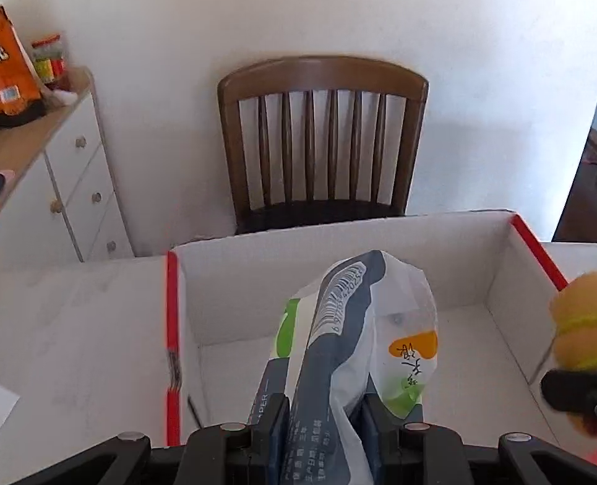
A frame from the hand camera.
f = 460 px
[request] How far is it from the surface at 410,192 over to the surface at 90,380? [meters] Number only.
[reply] 1.008
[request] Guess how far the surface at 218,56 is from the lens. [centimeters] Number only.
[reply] 94.5
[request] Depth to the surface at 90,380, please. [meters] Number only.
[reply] 0.359
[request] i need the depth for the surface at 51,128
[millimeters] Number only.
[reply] 736
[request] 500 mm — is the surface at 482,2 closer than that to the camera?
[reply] No
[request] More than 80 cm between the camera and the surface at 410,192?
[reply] Yes
